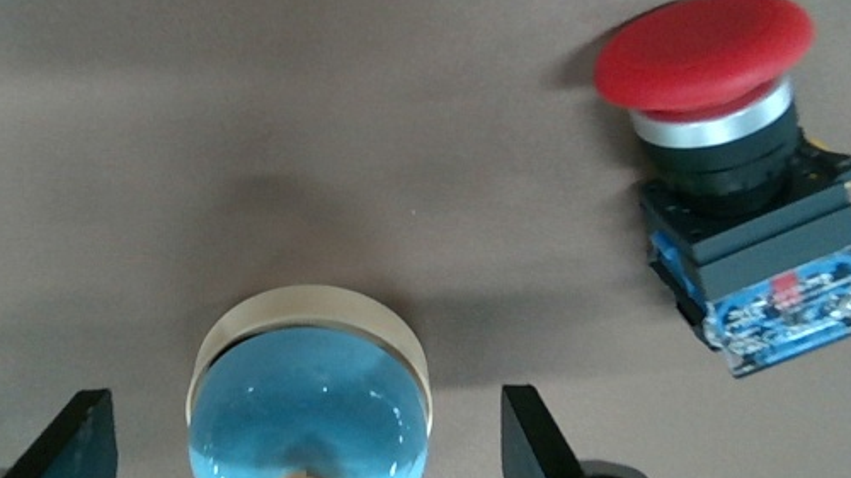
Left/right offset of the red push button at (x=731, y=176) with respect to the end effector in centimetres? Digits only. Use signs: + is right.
8.3

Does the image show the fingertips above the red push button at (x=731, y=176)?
no

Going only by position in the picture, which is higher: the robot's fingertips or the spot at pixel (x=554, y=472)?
the robot's fingertips

